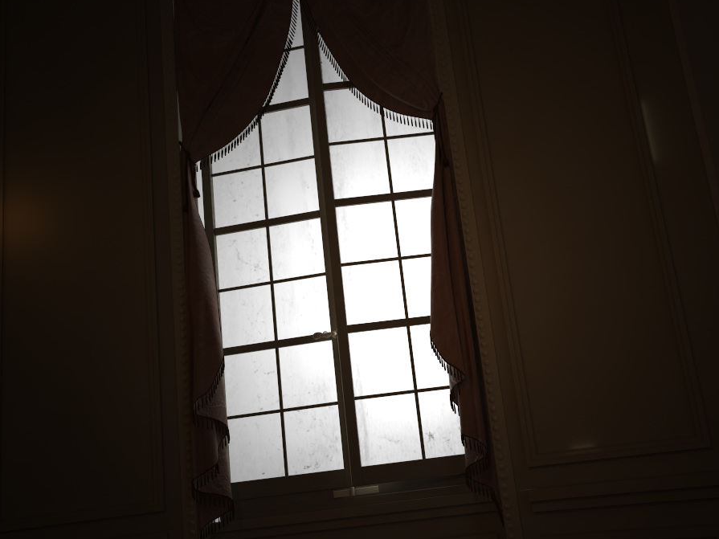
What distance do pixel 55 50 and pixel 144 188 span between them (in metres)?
0.86

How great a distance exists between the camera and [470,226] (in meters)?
3.10

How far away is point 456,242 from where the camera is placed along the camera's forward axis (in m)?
3.08

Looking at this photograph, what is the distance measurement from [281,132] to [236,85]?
330mm

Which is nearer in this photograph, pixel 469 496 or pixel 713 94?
pixel 713 94

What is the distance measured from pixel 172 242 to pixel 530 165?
1688mm

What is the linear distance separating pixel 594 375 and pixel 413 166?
1.37m

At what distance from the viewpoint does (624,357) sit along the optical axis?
2.67 meters

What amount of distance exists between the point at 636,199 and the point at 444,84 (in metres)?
1.06

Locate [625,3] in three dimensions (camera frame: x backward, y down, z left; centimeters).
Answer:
(-290, -110, -110)

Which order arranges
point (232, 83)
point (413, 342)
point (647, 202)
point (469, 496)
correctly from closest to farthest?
point (647, 202) → point (469, 496) → point (413, 342) → point (232, 83)

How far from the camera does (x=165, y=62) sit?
3677 mm

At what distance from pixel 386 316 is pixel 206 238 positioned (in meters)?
0.92

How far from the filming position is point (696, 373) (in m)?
2.51

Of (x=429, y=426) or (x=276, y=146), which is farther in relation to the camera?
(x=276, y=146)

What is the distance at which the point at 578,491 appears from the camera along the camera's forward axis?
8.64 feet

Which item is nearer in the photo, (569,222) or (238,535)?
(569,222)

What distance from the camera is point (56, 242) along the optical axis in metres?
3.40

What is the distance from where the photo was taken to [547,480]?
274 centimetres

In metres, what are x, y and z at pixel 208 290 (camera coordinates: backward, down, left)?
(-3.25, 0.09, 0.67)

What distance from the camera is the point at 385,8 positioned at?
3.51 metres

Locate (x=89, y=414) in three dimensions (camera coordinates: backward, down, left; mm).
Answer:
(-3201, 639, 1180)

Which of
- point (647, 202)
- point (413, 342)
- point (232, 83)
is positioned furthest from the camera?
point (232, 83)
